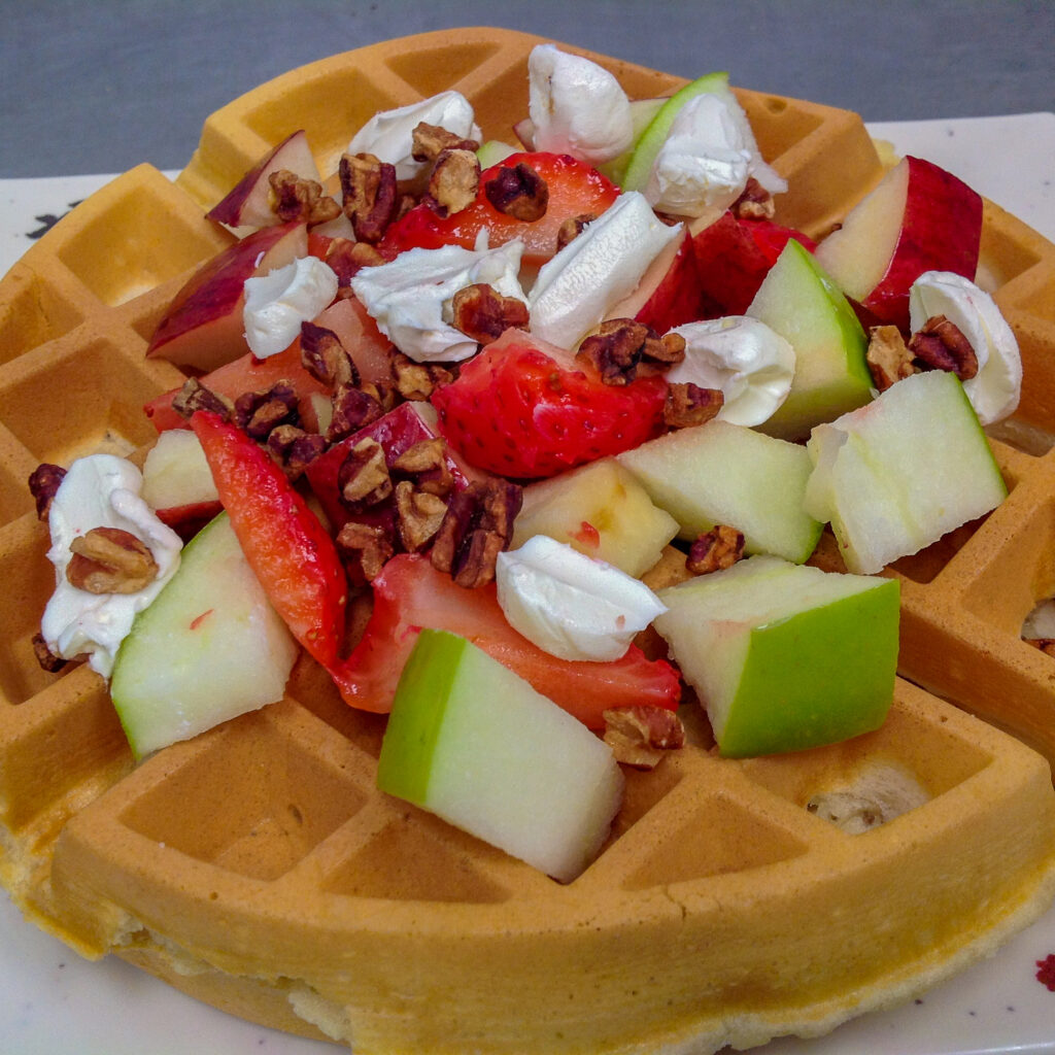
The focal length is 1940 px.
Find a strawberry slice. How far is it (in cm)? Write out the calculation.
Pixel: (487, 630)
Edge pixels: (370, 620), (677, 693)
Apparent size = sqrt((677 - 370)^2 + (693 - 620)^2) = 316 px
Physical size: about 4.2 cm
Distance = focal length * physical size / apparent size = 1940 * 4.2 / 316 = 25.8 cm
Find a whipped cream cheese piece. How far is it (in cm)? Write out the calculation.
Pixel: (75, 518)
Edge pixels: (92, 668), (113, 454)
Apparent size = sqrt((113 - 92)^2 + (668 - 454)^2) = 215 px
Physical size: about 3.0 cm
Distance = focal length * physical size / apparent size = 1940 * 3.0 / 215 = 27.1 cm
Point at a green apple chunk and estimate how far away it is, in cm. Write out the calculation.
Pixel: (498, 758)
Edge pixels: (401, 678), (602, 843)
Apparent size = sqrt((602 - 401)^2 + (843 - 678)^2) = 260 px
Physical size: about 3.2 cm
Distance = focal length * physical size / apparent size = 1940 * 3.2 / 260 = 23.9 cm
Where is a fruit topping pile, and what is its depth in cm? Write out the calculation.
Pixel: (540, 451)
Edge pixels: (60, 570), (1013, 341)
Apparent size = sqrt((1013 - 60)^2 + (570 - 341)^2) = 980 px
Physical size: about 13.6 cm
Distance = focal length * physical size / apparent size = 1940 * 13.6 / 980 = 26.9 cm
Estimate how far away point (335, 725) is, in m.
0.269
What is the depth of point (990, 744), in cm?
25.8
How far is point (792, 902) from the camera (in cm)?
24.6
